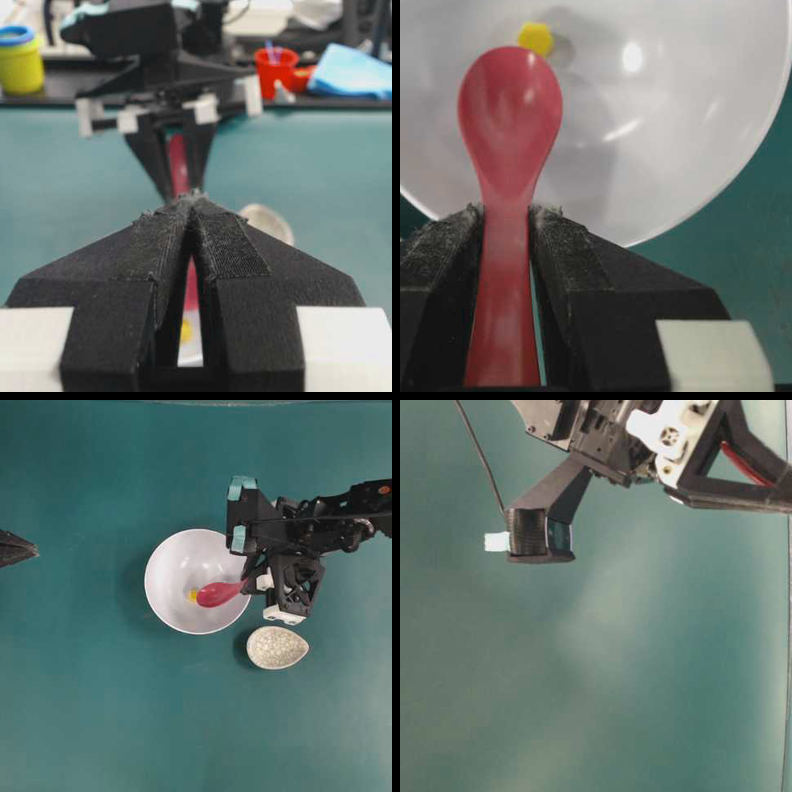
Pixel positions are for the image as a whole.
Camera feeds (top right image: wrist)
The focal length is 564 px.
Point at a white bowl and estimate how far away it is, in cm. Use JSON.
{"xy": [691, 107], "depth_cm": 20.6}
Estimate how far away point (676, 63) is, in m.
0.216
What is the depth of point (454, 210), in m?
0.191
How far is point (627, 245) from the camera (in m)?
0.177
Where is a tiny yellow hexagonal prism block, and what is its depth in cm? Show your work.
Position in the image: (536, 38)
Opposite edges: (522, 29), (553, 46)
Apparent size = sqrt((553 - 522)^2 + (46 - 29)^2) = 35 px
Actual size ≈ 1.4 cm
Depth = focal length * actual size / apparent size = 564 * 1.4 / 35 = 22.6 cm
